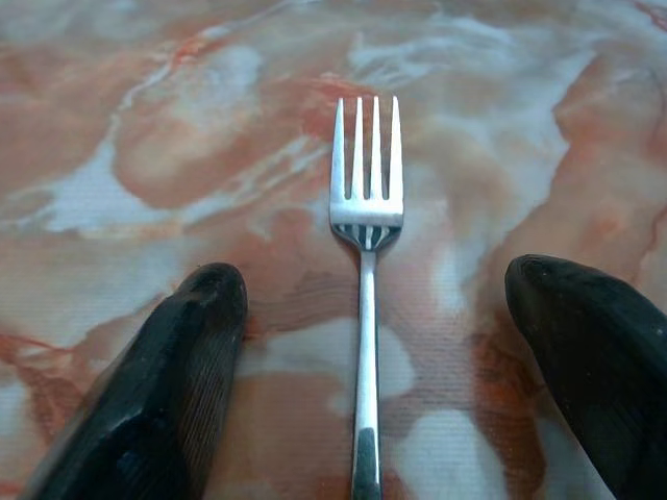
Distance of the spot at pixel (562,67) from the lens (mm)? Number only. 172
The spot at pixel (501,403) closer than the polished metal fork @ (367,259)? yep
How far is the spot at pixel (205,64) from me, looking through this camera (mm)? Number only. 177
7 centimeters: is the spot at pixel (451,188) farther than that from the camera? yep
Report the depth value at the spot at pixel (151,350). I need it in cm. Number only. 6.4
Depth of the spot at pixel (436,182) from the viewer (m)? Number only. 0.131
